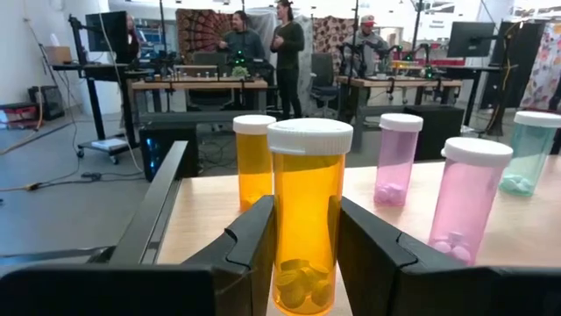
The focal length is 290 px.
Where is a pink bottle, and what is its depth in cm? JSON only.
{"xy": [478, 157], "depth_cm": 12.2}
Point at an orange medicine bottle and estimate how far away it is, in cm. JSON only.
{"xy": [308, 140], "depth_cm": 8.0}
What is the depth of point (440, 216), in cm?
14.2
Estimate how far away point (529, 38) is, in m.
3.245
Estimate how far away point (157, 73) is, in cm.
238.2
